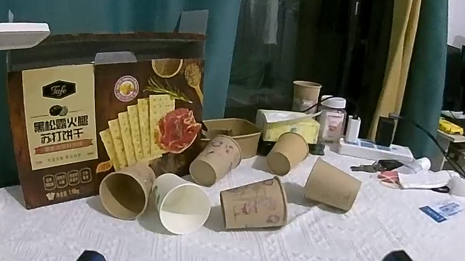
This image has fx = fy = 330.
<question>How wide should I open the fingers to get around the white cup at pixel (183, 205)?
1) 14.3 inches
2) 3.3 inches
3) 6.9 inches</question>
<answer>2) 3.3 inches</answer>
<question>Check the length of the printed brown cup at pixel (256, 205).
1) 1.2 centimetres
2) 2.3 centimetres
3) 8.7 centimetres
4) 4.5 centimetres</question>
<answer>3) 8.7 centimetres</answer>
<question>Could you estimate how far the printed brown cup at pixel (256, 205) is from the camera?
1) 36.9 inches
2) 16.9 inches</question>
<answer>2) 16.9 inches</answer>
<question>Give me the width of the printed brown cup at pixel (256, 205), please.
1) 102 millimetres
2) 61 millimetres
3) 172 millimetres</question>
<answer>2) 61 millimetres</answer>
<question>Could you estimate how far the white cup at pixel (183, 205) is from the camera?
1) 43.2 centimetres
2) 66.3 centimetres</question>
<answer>1) 43.2 centimetres</answer>
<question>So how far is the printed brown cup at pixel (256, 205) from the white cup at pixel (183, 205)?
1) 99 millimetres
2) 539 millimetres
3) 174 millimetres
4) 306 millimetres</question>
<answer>1) 99 millimetres</answer>
